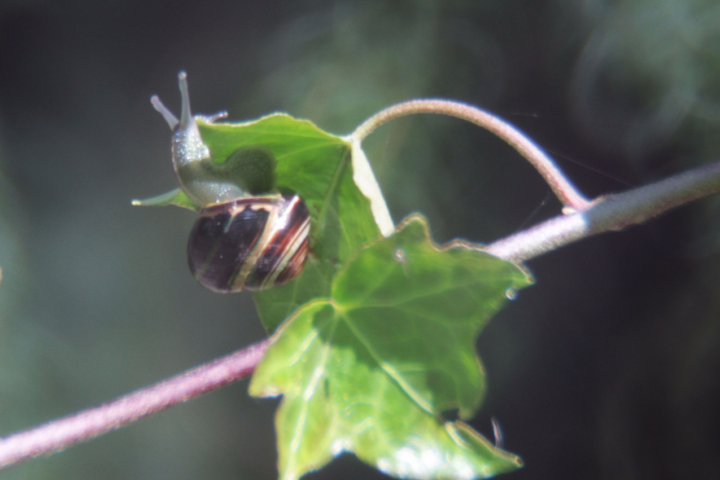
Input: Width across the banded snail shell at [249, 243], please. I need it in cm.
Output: roughly 1.9 centimeters
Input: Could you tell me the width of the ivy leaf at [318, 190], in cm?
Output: roughly 3.4 centimeters
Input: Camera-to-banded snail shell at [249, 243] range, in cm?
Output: roughly 10.1 centimeters
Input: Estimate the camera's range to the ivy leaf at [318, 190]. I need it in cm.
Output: roughly 10.5 centimeters
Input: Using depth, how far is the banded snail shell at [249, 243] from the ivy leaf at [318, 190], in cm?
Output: roughly 1.4 centimeters
